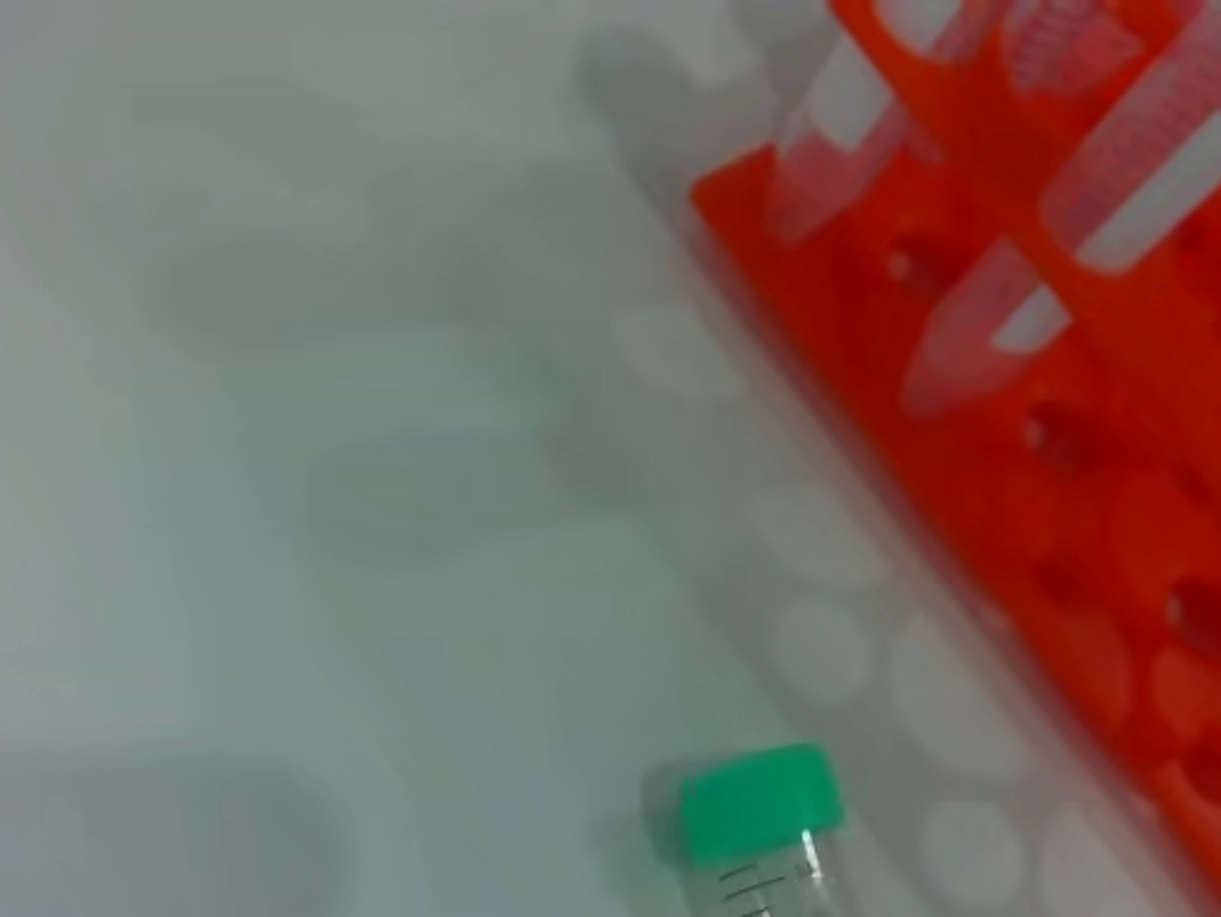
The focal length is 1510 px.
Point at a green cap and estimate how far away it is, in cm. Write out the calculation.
Position in the image: (746, 808)
Opposite edges: (681, 825), (832, 782)
Span in pixels = sqrt((832 - 681)**2 + (825 - 782)**2) = 157 px
Real span ~ 2.0 cm
Distance from the camera = focal length * real span / span in pixels = 1510 * 2.0 / 157 = 19.2 cm
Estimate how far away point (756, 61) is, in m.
0.26
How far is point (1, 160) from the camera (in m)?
0.21
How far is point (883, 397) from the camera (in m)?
0.23
